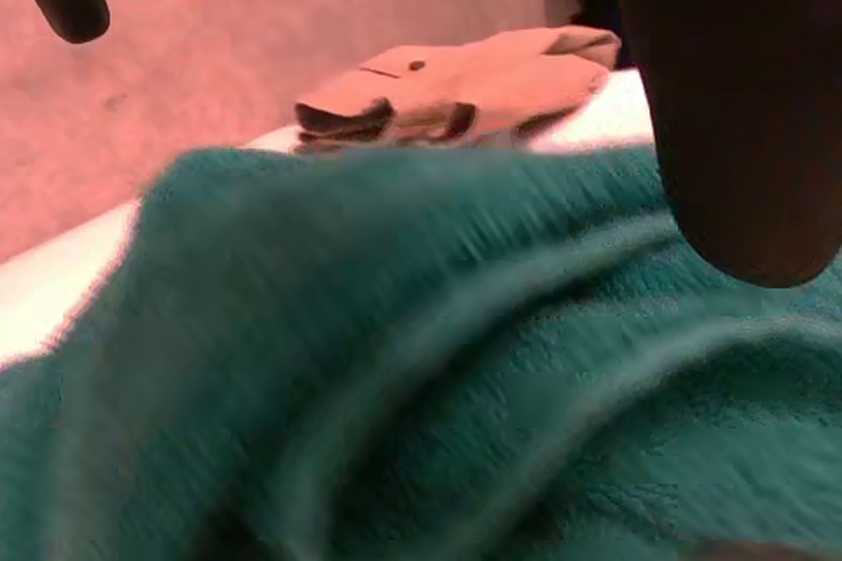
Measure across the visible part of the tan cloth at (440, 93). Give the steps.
Actual span ≈ 27.1 cm
Endpoints: (298, 113), (608, 71)
Span in pixels = √((608 - 298)² + (113 - 71)²) = 313 px
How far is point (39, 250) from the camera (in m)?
0.670
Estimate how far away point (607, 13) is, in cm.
175.2
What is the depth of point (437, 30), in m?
1.264
